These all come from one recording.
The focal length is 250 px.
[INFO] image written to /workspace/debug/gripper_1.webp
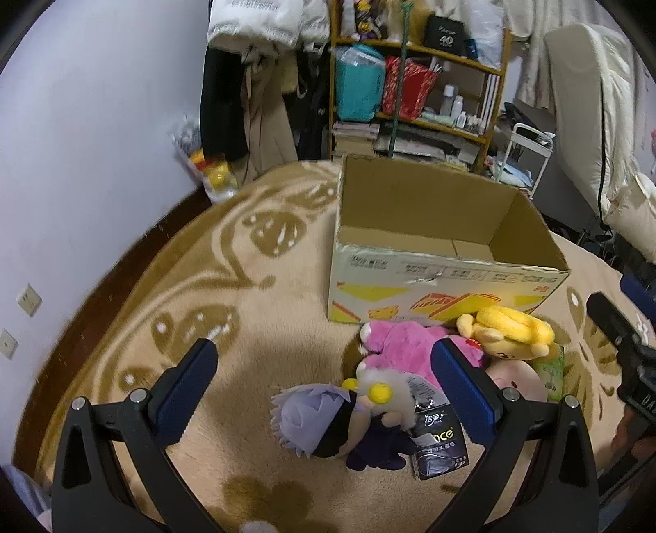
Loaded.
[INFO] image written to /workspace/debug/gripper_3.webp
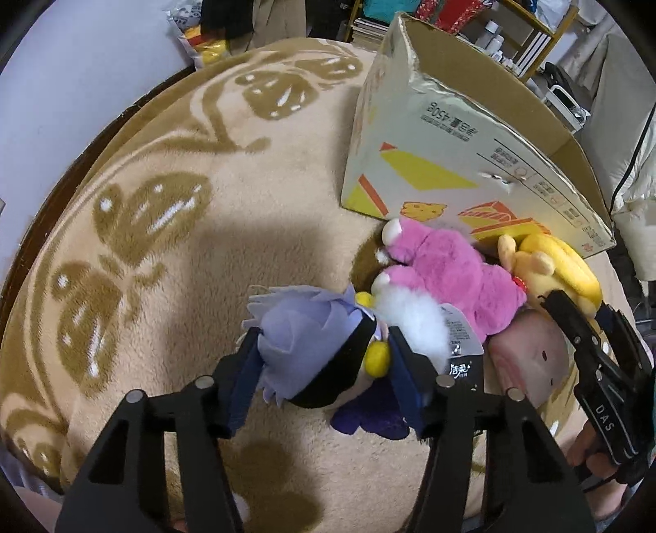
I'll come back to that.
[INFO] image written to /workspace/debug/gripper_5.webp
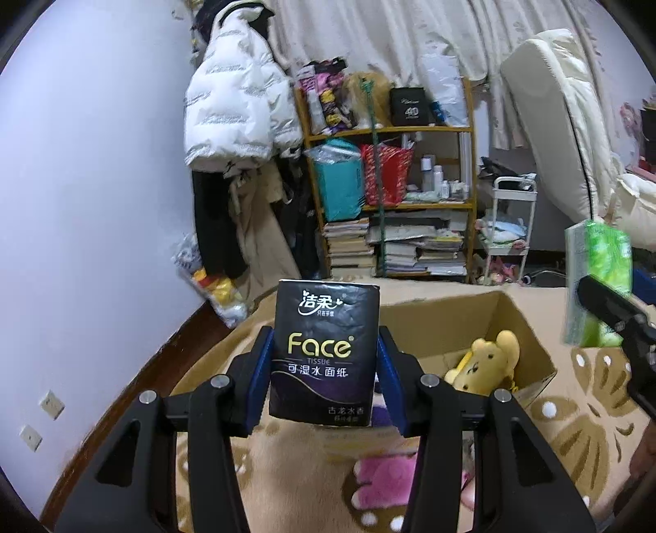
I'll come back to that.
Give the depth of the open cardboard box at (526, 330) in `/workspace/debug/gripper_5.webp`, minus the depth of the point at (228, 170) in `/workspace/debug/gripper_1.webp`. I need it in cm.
-75 centimeters
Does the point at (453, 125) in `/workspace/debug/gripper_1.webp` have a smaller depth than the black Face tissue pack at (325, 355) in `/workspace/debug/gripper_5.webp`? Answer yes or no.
no
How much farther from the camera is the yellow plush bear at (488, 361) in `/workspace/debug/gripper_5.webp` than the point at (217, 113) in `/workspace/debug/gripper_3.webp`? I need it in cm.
3 centimeters
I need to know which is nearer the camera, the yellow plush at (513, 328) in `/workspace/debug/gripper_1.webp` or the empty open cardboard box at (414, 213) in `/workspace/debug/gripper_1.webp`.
the yellow plush
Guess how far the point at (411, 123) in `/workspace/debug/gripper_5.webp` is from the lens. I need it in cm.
84 centimeters
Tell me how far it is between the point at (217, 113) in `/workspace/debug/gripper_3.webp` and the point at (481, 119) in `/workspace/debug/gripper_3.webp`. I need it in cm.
23 centimeters
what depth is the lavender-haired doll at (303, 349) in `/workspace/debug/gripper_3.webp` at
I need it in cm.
10 centimeters
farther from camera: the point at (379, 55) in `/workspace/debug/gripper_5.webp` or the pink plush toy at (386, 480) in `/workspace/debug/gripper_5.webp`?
the point at (379, 55) in `/workspace/debug/gripper_5.webp`
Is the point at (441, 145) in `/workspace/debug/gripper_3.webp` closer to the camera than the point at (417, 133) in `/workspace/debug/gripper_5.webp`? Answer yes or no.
yes
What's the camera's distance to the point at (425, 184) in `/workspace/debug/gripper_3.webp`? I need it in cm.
13 centimeters
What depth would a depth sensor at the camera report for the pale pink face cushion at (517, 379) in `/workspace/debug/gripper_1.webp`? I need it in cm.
16 centimeters
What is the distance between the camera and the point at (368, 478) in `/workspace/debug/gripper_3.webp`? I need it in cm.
13 centimeters
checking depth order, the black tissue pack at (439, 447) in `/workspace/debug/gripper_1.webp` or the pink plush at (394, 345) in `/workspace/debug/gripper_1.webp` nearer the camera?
the black tissue pack
